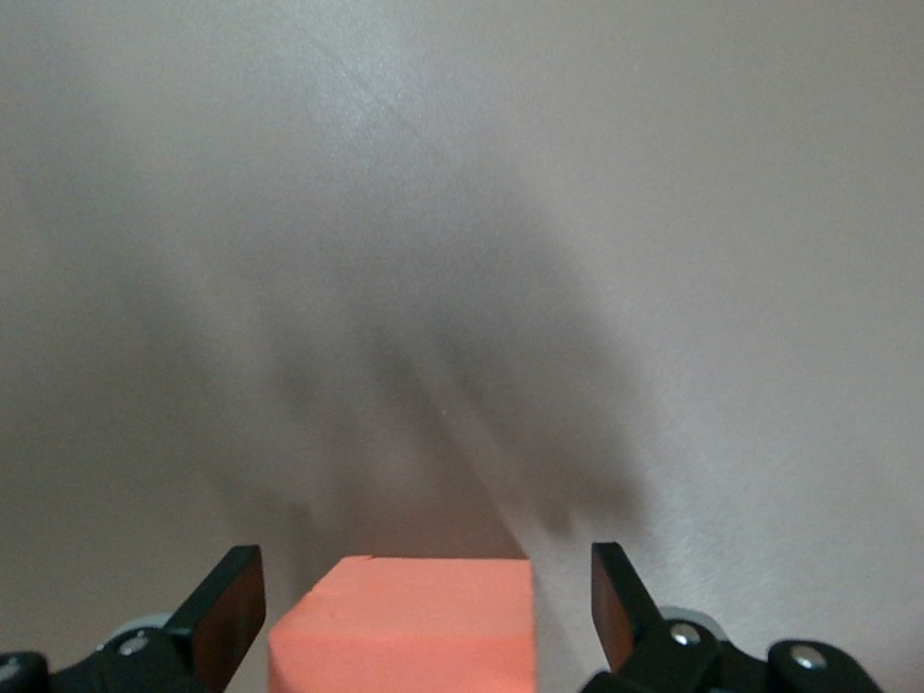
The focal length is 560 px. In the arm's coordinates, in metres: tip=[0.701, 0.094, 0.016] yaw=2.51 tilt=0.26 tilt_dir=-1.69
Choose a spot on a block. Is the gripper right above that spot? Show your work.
Block: pixel (386, 624)
Where the gripper would land: (440, 537)
Gap right in the picture: about -0.005 m
Gap up in the picture: about -0.010 m
Picture right, in the arm's axes = (cos(yaw), sin(yaw)) = (cos(2.51), sin(2.51)) = (-0.807, 0.590)
Picture up, in the arm's axes = (-sin(yaw), cos(yaw)) = (-0.590, -0.807)
Move = gap right * picture right + gap up * picture up = -0.005 * (-0.807, 0.590) + (-0.010) * (-0.590, -0.807) = (0.010, 0.005) m
Goal = tip + move = (0.701, 0.094) + (0.010, 0.005) = (0.711, 0.099) m
Distance to move = sqrt(0.010^2 + 0.005^2) = 0.011 m
Lined up (within 0.02 m)? 0.011 < 0.02, so yes
